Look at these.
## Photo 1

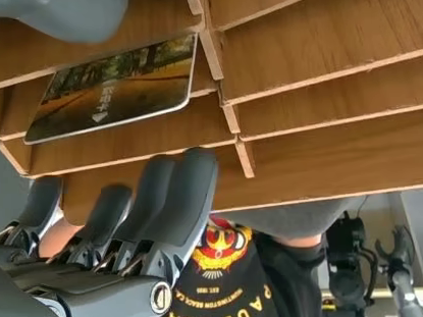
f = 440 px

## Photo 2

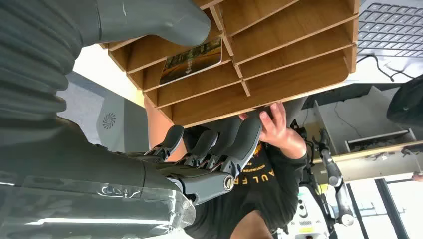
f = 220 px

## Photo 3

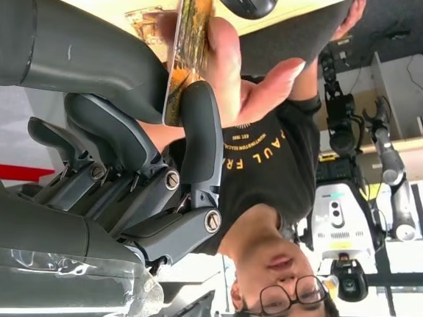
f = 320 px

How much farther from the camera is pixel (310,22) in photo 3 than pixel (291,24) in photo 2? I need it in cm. 36.5 cm
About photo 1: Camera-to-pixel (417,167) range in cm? approx. 17.8 cm
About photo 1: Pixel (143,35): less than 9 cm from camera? nope
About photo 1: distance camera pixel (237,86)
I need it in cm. approx. 15.3 cm
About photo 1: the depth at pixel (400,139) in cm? approx. 18.4 cm
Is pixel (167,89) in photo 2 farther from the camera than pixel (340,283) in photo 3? nope
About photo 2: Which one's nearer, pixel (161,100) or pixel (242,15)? pixel (242,15)
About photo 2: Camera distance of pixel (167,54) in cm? approx. 18.6 cm
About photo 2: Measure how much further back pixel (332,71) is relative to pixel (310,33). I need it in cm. approx. 3.3 cm
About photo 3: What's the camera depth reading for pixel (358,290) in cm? approx. 140.4 cm
